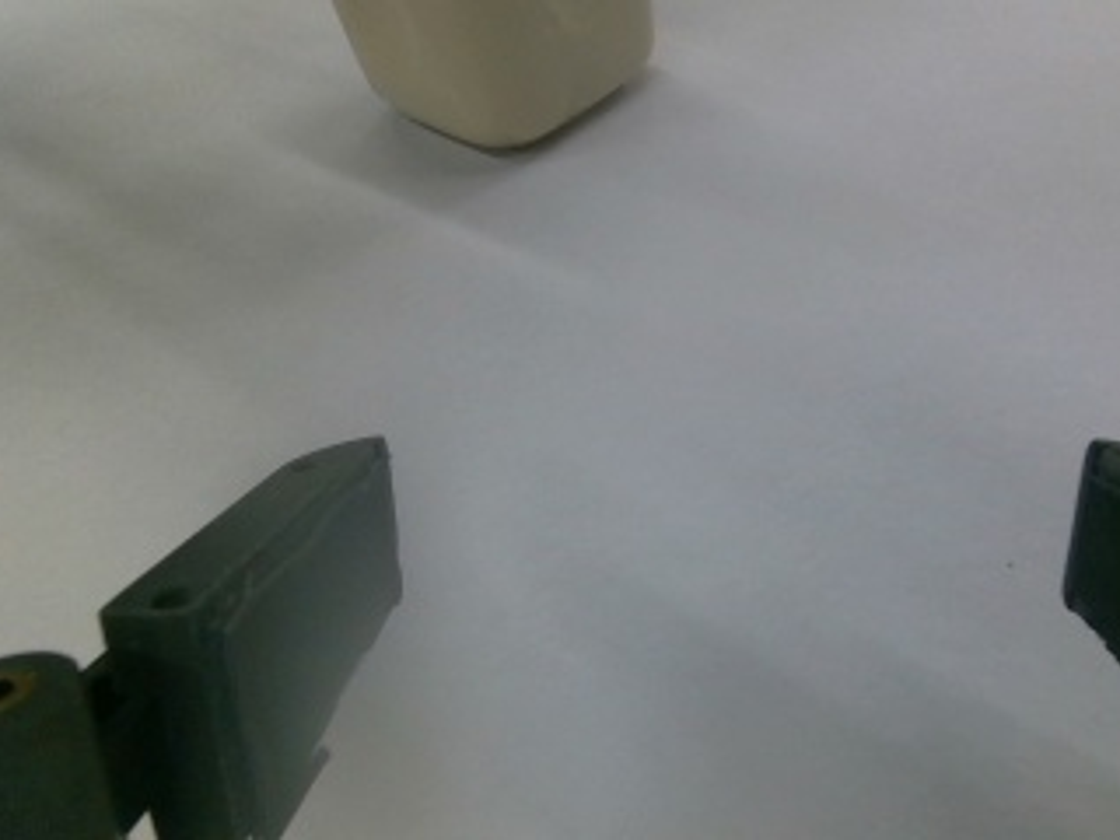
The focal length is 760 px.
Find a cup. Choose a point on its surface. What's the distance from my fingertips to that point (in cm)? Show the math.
Where the fingertips would meet: at (720, 463), depth ≈ 11.2 cm
Cup: at (502, 57), depth ≈ 21.1 cm
Forward = object depth − fingertip depth = 21.1 − 11.2 = 9.9 cm
Right of the fingertips ≈ -5.3 cm
Down from the fingertips ≈ -10.7 cm
Distance = √(forward² + right² + down²) = √(9.9² + (-5.3)² + (-10.7)²) = 15.5 cm
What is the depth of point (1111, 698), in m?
0.121
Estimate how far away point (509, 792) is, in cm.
12.2
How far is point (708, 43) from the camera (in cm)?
27.5
